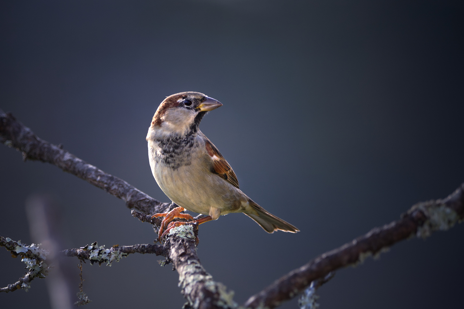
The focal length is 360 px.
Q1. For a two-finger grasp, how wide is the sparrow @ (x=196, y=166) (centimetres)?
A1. 6.5

